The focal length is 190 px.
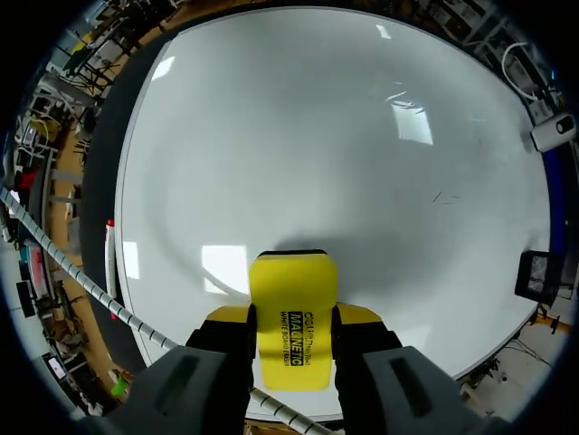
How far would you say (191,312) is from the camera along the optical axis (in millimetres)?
146

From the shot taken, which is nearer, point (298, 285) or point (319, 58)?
point (298, 285)

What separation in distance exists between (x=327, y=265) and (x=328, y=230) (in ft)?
0.172

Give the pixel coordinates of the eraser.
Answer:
(291, 317)

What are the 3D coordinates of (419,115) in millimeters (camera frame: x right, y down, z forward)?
(127, -108, 141)

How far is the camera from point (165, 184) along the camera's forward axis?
149 millimetres

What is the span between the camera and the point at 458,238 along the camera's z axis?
0.138 meters

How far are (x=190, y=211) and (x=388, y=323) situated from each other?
202mm

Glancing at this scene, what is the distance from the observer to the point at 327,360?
89 millimetres

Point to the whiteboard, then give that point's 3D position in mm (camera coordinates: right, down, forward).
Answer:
(344,136), at (41, -71, 144)

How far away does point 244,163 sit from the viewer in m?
0.146

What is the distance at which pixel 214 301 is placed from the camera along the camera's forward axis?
0.477 feet

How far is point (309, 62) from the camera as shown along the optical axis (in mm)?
146

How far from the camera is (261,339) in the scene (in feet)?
0.299

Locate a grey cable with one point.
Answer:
[128,317]

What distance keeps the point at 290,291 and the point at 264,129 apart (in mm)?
127

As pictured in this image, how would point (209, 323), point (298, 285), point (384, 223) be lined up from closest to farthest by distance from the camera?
point (209, 323) < point (298, 285) < point (384, 223)

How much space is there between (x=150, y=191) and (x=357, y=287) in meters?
0.212

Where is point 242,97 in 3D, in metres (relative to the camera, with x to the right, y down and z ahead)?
(-0.049, -0.117, 0.148)

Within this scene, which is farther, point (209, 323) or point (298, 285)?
point (298, 285)
